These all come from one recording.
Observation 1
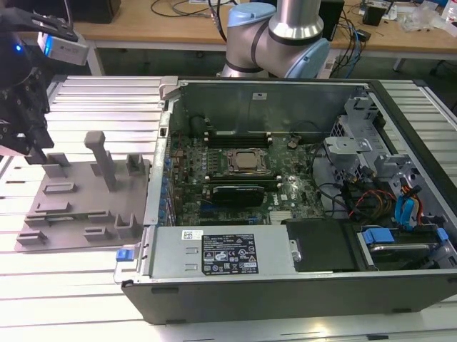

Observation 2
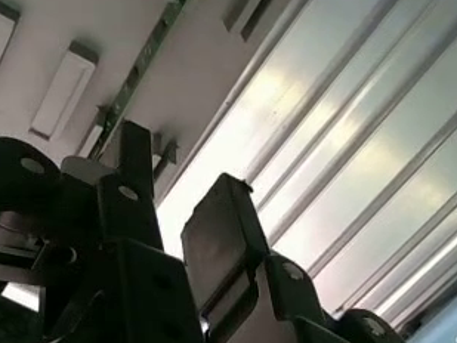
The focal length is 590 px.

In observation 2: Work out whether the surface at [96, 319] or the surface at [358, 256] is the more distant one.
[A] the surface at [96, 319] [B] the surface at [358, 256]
[B]

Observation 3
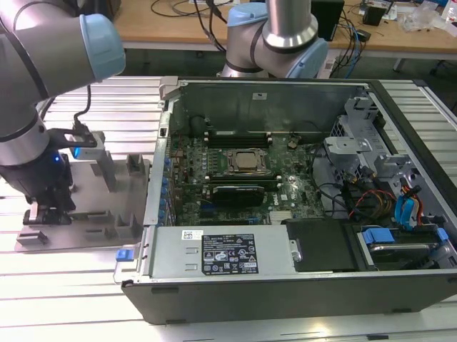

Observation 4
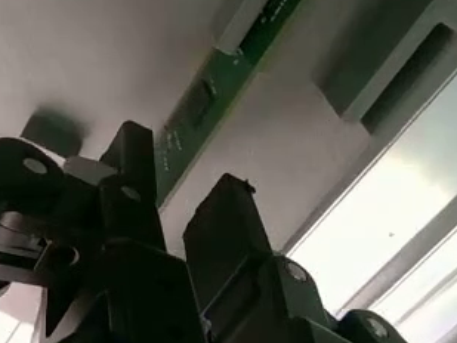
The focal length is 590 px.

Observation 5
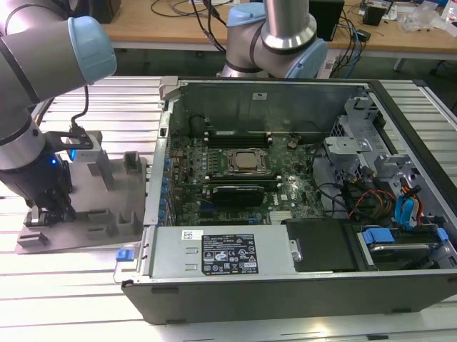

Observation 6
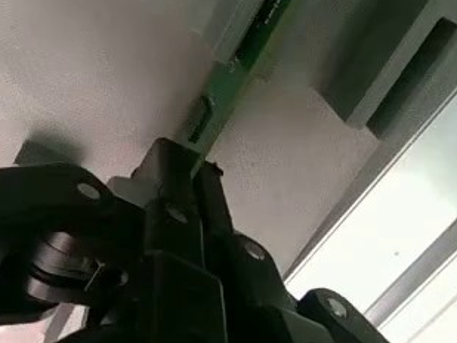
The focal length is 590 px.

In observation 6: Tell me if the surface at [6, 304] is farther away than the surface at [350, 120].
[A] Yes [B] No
[B]

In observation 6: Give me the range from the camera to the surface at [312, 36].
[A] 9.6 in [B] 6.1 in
[B]

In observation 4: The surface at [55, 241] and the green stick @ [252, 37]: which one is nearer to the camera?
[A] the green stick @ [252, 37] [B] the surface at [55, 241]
[B]

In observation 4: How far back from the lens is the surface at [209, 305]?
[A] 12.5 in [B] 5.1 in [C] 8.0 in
[B]

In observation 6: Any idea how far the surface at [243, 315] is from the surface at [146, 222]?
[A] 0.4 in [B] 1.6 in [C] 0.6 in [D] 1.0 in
[D]

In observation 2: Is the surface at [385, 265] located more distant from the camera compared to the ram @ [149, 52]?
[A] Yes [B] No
[A]

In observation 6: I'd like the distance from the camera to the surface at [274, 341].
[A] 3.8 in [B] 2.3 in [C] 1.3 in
[A]

